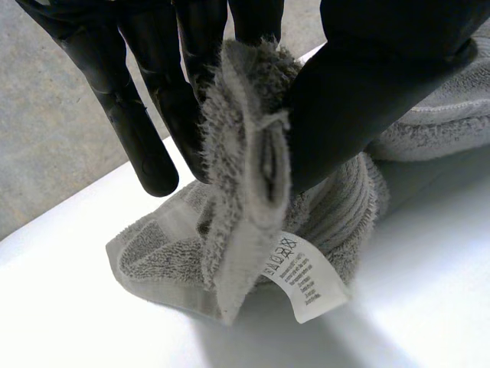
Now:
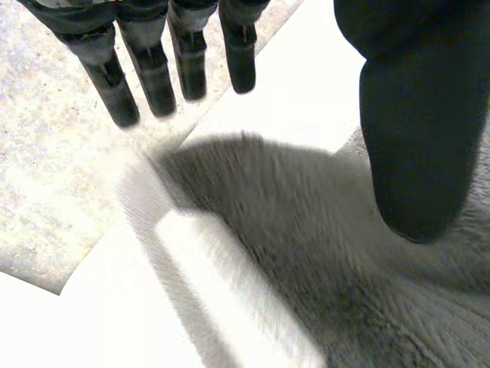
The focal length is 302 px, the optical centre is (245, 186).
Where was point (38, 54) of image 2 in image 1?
[42, 47]
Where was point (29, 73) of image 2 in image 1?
[29, 59]
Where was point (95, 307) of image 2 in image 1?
[21, 266]
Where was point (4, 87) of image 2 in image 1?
[3, 64]
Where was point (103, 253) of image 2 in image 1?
[43, 225]
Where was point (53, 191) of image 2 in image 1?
[16, 160]
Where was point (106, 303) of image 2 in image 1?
[32, 265]
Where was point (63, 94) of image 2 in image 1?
[52, 84]
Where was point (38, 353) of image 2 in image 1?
out of view
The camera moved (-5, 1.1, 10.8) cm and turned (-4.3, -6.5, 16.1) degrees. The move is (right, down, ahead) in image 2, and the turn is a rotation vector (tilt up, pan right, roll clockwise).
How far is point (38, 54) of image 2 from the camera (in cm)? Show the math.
In image 1: (42, 47)
Lens distortion: small
Corrected for the turn = (42, 47) rotated by (4.3, 6.5, -16.1) degrees = (52, 86)
Parallax in y = 86 − 54 = 32 px
Pixels from centre = 86 − 186 = -100 px
Depth = (focal length × move down − pixels from centre × move ahead) / parallax = (302 × 1.1 − (-100) × 10.8) / 32 = (332.2 − (-1080)) / 32 = 1412.2 / 32 = 44.1 cm
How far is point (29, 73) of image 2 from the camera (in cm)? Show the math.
In image 1: (29, 59)
Lens distortion: small
Corrected for the turn = (29, 59) rotated by (4.3, 6.5, -16.1) degrees = (45, 101)
Parallax in y = 101 − 73 = 28 px
Pixels from centre = 101 − 186 = -85 px
Depth = (focal length × move down − pixels from centre × move ahead) / parallax = (302 × 1.1 − (-85) × 10.8) / 28 = (332.2 − (-918)) / 28 = 1250.2 / 28 = 44.6 cm
